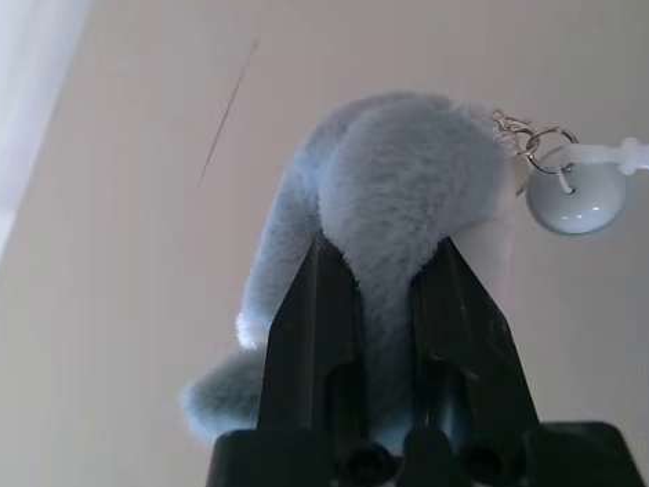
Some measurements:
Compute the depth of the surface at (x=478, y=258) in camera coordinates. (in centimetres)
Roughly 11.7 centimetres from the viewpoint.
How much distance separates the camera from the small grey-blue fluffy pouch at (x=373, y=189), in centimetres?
10.8 centimetres.
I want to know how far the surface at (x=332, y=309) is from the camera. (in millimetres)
Estimated at 94 millimetres.
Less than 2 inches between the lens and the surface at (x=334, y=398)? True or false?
False
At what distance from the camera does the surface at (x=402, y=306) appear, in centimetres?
10.1 centimetres, roughly.
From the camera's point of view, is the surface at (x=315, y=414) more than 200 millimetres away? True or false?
False
